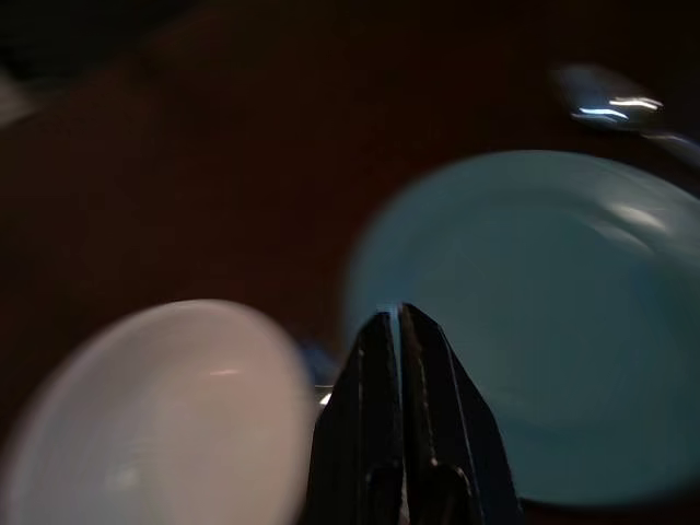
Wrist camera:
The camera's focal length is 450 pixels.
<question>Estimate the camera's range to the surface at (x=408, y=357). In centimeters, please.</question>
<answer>8.2 centimeters</answer>
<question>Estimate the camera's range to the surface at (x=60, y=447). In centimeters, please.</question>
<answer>22.3 centimeters</answer>
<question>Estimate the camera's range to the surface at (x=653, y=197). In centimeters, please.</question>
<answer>26.5 centimeters</answer>
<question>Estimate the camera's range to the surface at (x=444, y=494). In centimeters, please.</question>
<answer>6.6 centimeters</answer>
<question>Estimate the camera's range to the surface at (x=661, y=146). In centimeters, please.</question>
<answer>29.3 centimeters</answer>
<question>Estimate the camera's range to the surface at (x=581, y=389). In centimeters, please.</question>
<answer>21.6 centimeters</answer>
